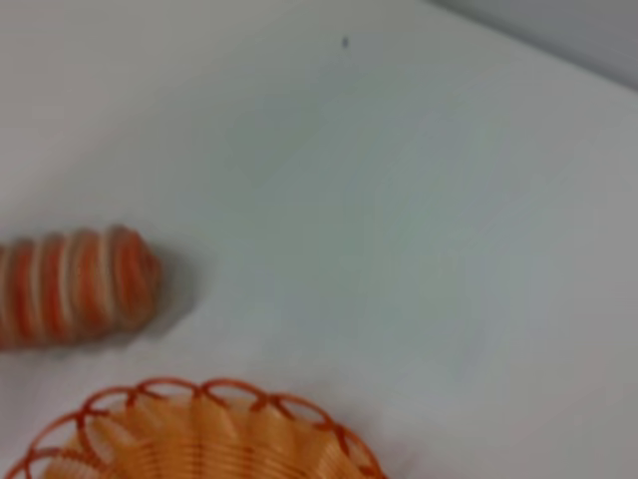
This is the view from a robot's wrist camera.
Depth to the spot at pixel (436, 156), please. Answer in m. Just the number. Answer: 0.380
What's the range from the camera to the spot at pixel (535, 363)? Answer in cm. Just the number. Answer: 31.1
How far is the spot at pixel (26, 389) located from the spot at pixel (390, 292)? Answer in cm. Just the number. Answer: 22.0
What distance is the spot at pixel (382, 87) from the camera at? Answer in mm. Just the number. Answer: 415
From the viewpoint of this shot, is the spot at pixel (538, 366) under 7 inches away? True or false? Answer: false
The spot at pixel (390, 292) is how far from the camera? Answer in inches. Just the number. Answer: 13.5
